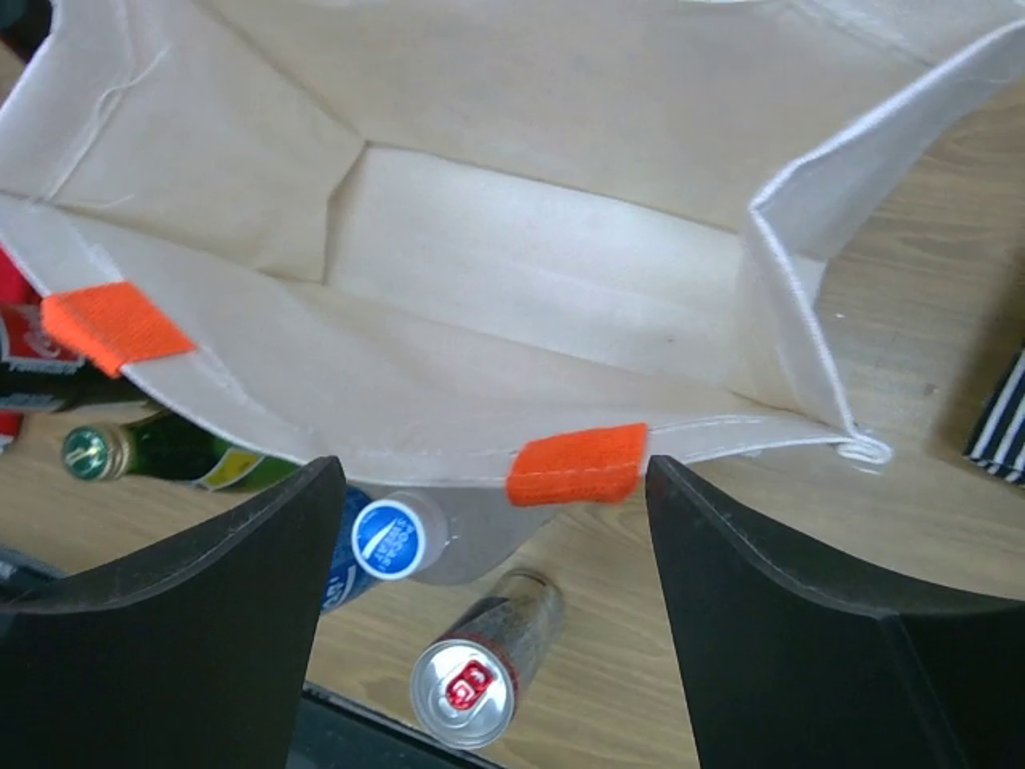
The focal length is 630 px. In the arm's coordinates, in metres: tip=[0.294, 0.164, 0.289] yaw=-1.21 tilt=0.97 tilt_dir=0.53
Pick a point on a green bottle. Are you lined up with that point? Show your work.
Green bottle: pixel (165, 447)
Spot straight below the gripper: (521, 465)
Error right in the image ≈ -0.210 m
Error up in the image ≈ 0.005 m
Image right, in the arm's axes = (cos(yaw), sin(yaw)) = (cos(-1.21), sin(-1.21)) = (0.353, -0.936)
Image up, in the arm's axes = (-sin(yaw), cos(yaw)) = (0.936, 0.353)
Move = error right × image right + error up × image up = -0.210 × (0.353, -0.936) + 0.005 × (0.936, 0.353) = (-0.069, 0.198) m
New position = tip + move = (0.294, 0.164) + (-0.069, 0.198) = (0.225, 0.362) m
Distance to move = √((-0.069)² + 0.198²) = 0.210 m
Lined up (within 0.02 m)? 0.210 ≥ 0.02, so no
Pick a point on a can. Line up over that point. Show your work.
Can: pixel (474, 673)
Spot straight below the gripper: (521, 465)
Error right in the image ≈ -0.051 m
Error up in the image ≈ -0.102 m
Image right, in the arm's axes = (cos(yaw), sin(yaw)) = (cos(-1.21), sin(-1.21)) = (0.353, -0.936)
Image up, in the arm's axes = (-sin(yaw), cos(yaw)) = (0.936, 0.353)
Move = error right × image right + error up × image up = -0.051 × (0.353, -0.936) + (-0.102) × (0.936, 0.353) = (-0.113, 0.012) m
New position = tip + move = (0.294, 0.164) + (-0.113, 0.012) = (0.181, 0.176) m
Distance to move = √((-0.113)² + 0.012²) = 0.114 m
Lined up already (within 0.02 m)? 0.114 ≥ 0.02, so no
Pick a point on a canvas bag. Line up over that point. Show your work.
Canvas bag: pixel (446, 233)
Spot straight below the gripper: (521, 465)
Error right in the image ≈ -0.109 m
Error up in the image ≈ 0.153 m
Image right, in the arm's axes = (cos(yaw), sin(yaw)) = (cos(-1.21), sin(-1.21)) = (0.353, -0.936)
Image up, in the arm's axes = (-sin(yaw), cos(yaw)) = (0.936, 0.353)
Move = error right × image right + error up × image up = -0.109 × (0.353, -0.936) + 0.153 × (0.936, 0.353) = (0.105, 0.156) m
New position = tip + move = (0.294, 0.164) + (0.105, 0.156) = (0.399, 0.320) m
Distance to move = √(0.105² + 0.156²) = 0.188 m
Lined up already (within 0.02 m)? 0.188 ≥ 0.02, so no
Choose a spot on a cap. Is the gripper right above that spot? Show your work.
Cap: pixel (401, 532)
Spot straight below the gripper: (521, 465)
Error right in the image ≈ -0.054 m
Error up in the image ≈ -0.026 m
Image right, in the arm's axes = (cos(yaw), sin(yaw)) = (cos(-1.21), sin(-1.21)) = (0.353, -0.936)
Image up, in the arm's axes = (-sin(yaw), cos(yaw)) = (0.936, 0.353)
Move = error right × image right + error up × image up = -0.054 × (0.353, -0.936) + (-0.026) × (0.936, 0.353) = (-0.043, 0.041) m
New position = tip + move = (0.294, 0.164) + (-0.043, 0.041) = (0.251, 0.205) m
Distance to move = √((-0.043)² + 0.041²) = 0.059 m
Lined up (within 0.02 m)? 0.059 ≥ 0.02, so no
